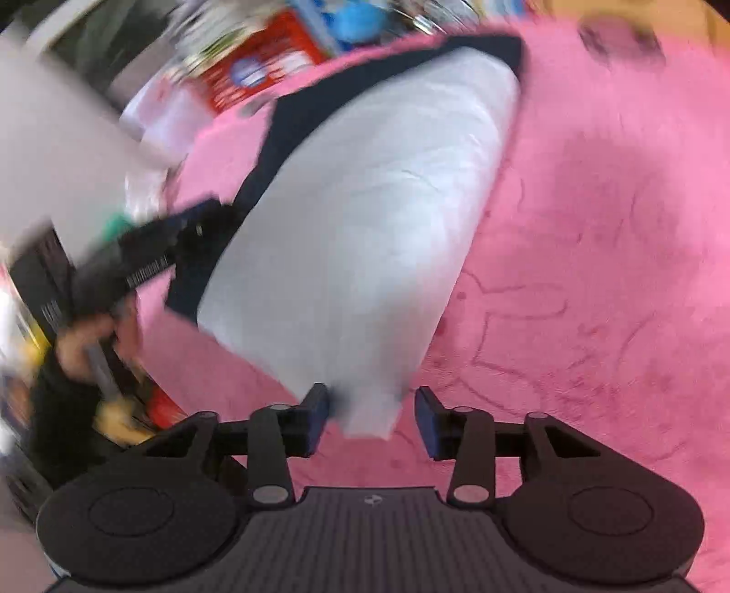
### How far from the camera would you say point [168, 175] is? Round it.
0.63 metres

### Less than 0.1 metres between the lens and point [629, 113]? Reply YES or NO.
NO

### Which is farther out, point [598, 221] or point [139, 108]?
Point [139, 108]

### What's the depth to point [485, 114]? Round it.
0.19 metres

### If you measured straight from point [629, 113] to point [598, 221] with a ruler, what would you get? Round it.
0.14 metres

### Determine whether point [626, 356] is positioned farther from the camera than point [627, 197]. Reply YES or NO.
NO

